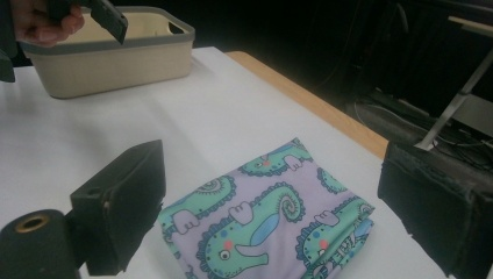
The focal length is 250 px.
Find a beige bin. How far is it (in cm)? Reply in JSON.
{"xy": [87, 66], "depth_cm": 38.3}
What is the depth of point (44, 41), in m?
0.242
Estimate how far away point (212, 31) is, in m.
1.485
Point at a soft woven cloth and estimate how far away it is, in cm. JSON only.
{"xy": [272, 222], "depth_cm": 22.8}
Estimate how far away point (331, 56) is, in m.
1.427
